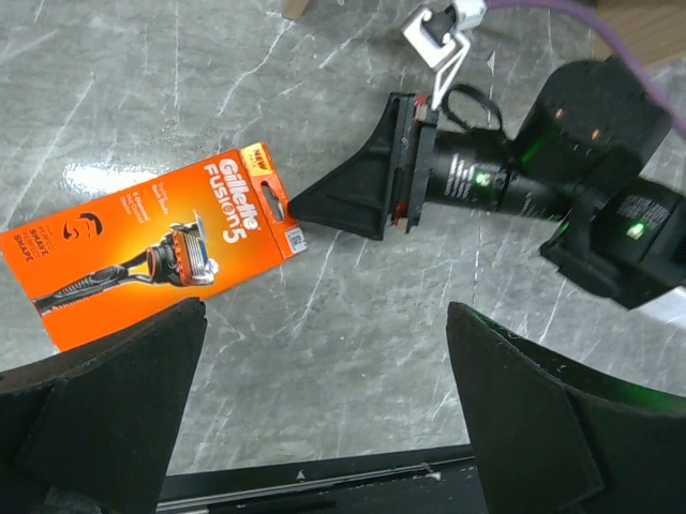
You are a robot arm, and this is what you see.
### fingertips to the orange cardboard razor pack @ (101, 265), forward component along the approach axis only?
10.6 cm.

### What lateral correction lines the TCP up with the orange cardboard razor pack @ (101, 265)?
17.0 cm to the left.

